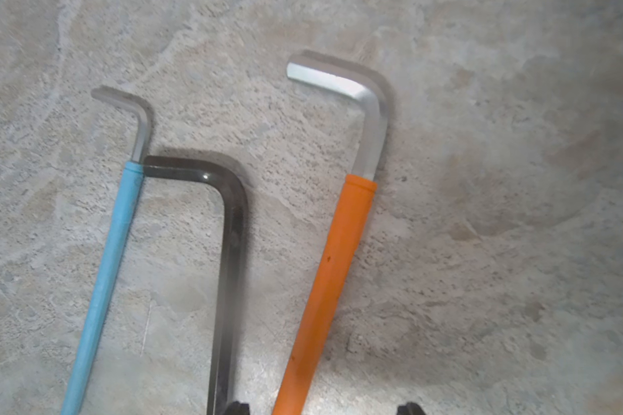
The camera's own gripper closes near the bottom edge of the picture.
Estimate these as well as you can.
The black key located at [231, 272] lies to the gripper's left.
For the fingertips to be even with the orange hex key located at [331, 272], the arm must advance 3.9 centimeters.
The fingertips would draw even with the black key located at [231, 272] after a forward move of 4.7 centimeters.
